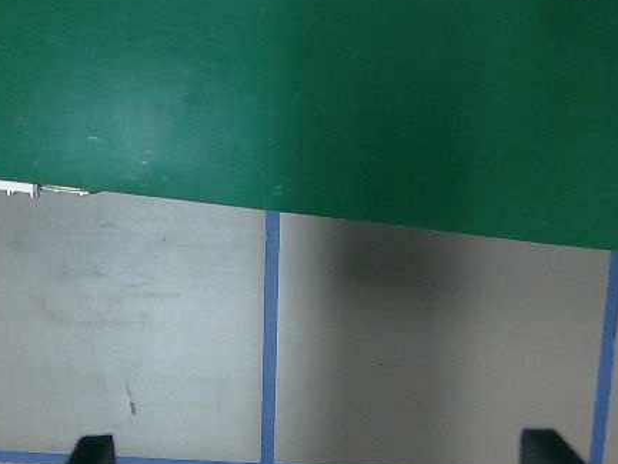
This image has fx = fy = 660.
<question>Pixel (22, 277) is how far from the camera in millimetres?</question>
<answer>478</answer>
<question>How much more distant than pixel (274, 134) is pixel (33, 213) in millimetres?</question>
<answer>75</answer>
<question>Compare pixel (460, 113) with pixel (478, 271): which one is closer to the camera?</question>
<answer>pixel (460, 113)</answer>
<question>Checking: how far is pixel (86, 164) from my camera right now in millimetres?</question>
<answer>395</answer>
